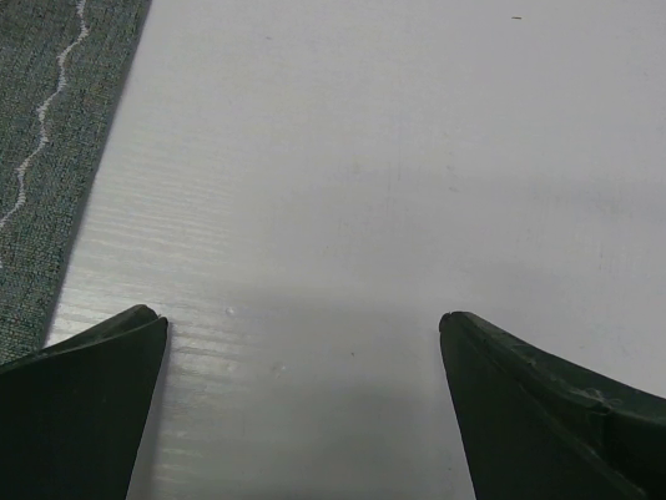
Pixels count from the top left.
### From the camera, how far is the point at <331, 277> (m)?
0.164 metres

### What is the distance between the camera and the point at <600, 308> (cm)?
17.9 centimetres

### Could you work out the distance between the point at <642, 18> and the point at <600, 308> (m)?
0.141 metres

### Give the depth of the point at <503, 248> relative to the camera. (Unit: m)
0.179 metres

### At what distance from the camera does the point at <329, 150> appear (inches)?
7.0 inches

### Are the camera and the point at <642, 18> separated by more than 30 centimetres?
No

